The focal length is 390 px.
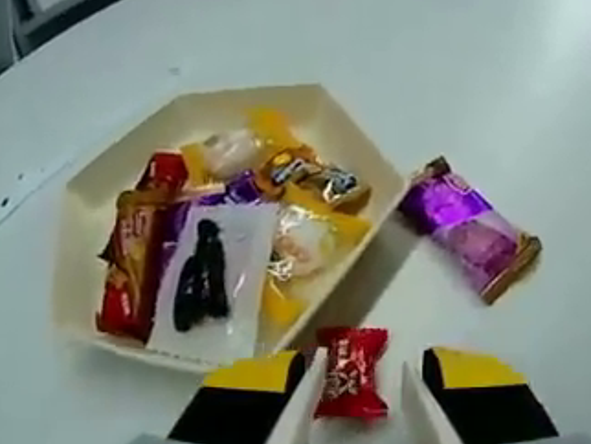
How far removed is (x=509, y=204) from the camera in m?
0.200

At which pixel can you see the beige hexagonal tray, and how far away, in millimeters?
(367, 166), 208 millimeters

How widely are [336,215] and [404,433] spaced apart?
0.364 feet

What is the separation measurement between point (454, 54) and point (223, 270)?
0.292 meters

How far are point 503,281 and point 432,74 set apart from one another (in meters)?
0.209

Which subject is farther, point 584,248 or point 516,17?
point 516,17

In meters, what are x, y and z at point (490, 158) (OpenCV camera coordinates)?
(0.126, -0.040, 0.225)

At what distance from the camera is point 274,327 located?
0.529 feet

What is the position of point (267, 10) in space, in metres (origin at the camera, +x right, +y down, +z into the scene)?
(-0.048, -0.287, 0.475)

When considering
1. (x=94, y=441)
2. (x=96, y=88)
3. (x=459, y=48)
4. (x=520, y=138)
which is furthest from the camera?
(x=96, y=88)

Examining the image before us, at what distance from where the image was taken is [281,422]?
0.246 feet

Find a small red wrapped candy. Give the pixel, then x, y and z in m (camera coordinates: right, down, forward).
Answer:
(351, 371), at (0.022, 0.063, 0.154)

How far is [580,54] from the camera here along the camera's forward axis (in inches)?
11.51

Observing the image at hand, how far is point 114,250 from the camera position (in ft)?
0.640

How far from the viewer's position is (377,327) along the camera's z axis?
17.3 cm

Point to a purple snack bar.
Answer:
[468, 232]

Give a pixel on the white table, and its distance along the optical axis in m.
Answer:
(571,92), 0.254 m

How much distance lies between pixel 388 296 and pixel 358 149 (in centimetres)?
8.4

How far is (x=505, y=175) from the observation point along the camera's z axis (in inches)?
8.41

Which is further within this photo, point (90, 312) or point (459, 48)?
point (459, 48)

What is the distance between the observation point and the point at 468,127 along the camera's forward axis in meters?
0.248
